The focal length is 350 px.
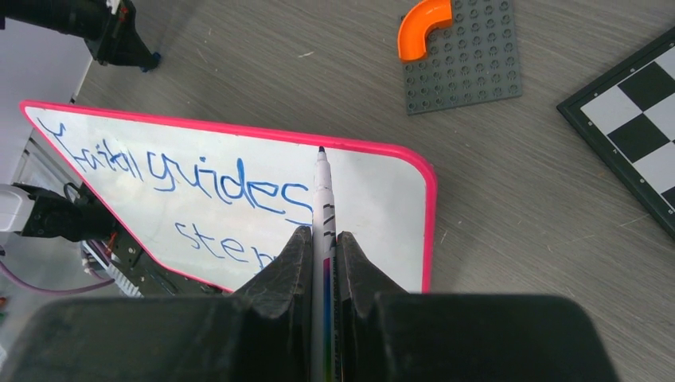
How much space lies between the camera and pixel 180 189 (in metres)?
0.33

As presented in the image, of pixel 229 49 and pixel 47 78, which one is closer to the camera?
pixel 229 49

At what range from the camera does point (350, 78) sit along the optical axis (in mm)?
463

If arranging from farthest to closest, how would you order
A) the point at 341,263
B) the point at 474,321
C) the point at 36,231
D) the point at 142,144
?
the point at 36,231, the point at 142,144, the point at 341,263, the point at 474,321

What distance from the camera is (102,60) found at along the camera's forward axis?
506 millimetres

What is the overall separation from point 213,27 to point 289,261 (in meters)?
0.57

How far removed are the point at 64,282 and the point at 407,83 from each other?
748mm

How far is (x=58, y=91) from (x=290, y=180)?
763 millimetres

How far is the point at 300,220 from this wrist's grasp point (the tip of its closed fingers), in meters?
0.14

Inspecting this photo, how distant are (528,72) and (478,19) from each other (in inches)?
3.27

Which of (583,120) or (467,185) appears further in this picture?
(467,185)

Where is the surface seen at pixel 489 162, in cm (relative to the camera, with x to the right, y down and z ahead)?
(18.1, -3.8, 39.5)

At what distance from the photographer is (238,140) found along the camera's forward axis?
24.2 centimetres

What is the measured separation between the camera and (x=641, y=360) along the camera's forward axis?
1.111ft

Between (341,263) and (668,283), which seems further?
(668,283)

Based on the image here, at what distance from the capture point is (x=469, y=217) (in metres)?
0.40

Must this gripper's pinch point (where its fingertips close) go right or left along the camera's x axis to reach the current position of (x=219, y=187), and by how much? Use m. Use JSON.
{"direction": "left", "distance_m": 0.096}

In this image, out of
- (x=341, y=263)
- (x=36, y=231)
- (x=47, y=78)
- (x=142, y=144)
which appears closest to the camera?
(x=341, y=263)

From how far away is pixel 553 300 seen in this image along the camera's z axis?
34 millimetres

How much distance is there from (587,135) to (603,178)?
0.166 feet

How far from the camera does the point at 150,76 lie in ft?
1.99

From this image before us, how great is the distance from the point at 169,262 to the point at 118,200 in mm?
132

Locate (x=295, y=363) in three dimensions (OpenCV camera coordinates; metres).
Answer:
(-0.008, 0.036, 0.074)

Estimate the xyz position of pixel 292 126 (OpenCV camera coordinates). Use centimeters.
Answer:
(-5.8, -10.0, 49.5)

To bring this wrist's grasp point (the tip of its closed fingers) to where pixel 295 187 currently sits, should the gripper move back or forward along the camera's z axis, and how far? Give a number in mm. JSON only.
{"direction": "forward", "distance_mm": 105}

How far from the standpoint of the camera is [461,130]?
16.06 inches

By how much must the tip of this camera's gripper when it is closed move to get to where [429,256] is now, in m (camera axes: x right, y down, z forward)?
(0.073, 0.026, 0.099)
